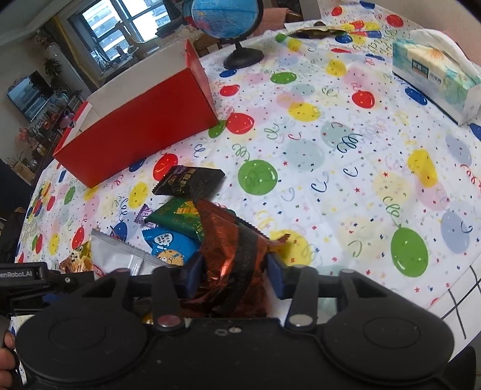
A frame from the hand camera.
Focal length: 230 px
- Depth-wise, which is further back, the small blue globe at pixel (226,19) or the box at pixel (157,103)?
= small blue globe
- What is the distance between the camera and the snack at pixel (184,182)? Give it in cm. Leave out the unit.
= 23
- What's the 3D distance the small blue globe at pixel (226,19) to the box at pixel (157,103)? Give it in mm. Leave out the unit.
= 233
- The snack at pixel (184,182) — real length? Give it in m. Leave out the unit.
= 0.07
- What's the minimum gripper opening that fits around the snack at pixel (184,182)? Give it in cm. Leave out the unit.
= 4
